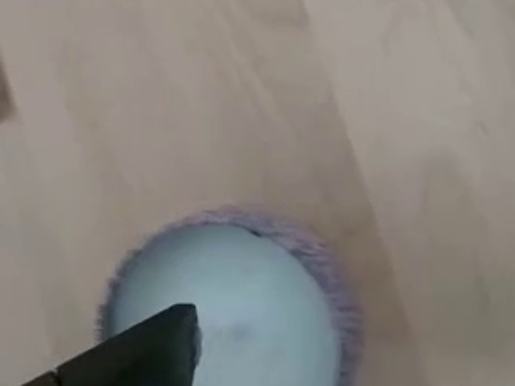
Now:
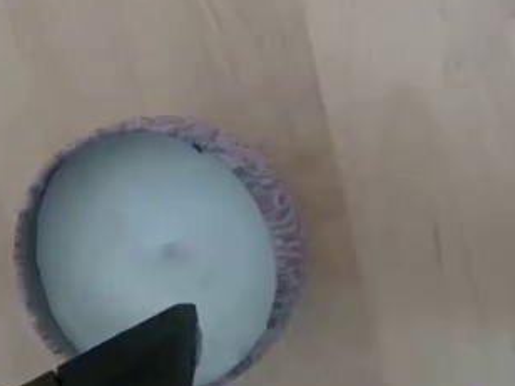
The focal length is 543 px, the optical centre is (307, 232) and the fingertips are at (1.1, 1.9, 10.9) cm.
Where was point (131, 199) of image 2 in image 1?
[199, 286]
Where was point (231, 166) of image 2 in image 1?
[288, 247]
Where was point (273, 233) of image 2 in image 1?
[331, 306]
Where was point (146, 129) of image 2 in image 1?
[209, 221]
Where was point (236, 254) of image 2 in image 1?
[300, 329]
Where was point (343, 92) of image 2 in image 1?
[379, 164]
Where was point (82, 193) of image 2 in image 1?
[154, 283]
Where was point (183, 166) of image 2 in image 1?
[243, 251]
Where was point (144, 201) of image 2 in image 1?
[211, 287]
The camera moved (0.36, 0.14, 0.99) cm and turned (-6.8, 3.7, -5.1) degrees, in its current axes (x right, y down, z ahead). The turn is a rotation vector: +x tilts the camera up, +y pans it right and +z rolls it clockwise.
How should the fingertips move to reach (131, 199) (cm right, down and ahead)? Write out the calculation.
Same point in image 1: (199, 286)
Lens distortion: small
Without the rotation = (199, 286) rotated by (6.8, -3.7, 5.1) degrees = (161, 210)
Disparity in x = 161 - 131 = 30 px
Pixels from centre = 161 - 307 = -146 px
Depth = (focal length * move right - pixels from centre * move ahead) / disparity = (543 * 0.36 - (-146) * 0.99) / 30 = (195.48 - (-144.54)) / 30 = 340.02 / 30 = 11.3 cm
Right of the camera = (x - centre x) * depth / focal length = (131 - 307) * 11.3 / 543 = -3.7 cm
Down from the camera = (y - centre y) * depth / focal length = (199 - 232) * 11.3 / 543 = -0.7 cm
From the fingertips = (right, down, depth) - fingertips = (-3.7, -0.7, 11.3) - (1.1, 1.9, 10.9) = (-4.8, -2.6, 0.4) cm
Between the fingers? no
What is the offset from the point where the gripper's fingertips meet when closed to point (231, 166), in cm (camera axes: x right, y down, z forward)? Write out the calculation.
Same point in image 1: (288, 247)
Lens distortion: small
Without the rotation = (288, 247) rotated by (6.8, -3.7, 5.1) degrees = (254, 179)
Disparity in x = 254 - 231 = 23 px
Pixels from centre = 254 - 307 = -53 px
Depth = (focal length * move right - pixels from centre * move ahead) / disparity = (543 * 0.36 - (-53) * 0.99) / 23 = (195.48 - (-52.47)) / 23 = 247.95 / 23 = 10.8 cm
Right of the camera = (x - centre x) * depth / focal length = (231 - 307) * 10.8 / 543 = -1.5 cm
Down from the camera = (y - centre y) * depth / focal length = (166 - 232) * 10.8 / 543 = -1.3 cm
From the fingertips = (right, down, depth) - fingertips = (-1.5, -1.3, 10.8) - (1.1, 1.9, 10.9) = (-2.6, -3.2, -0.1) cm
Between the fingers? no
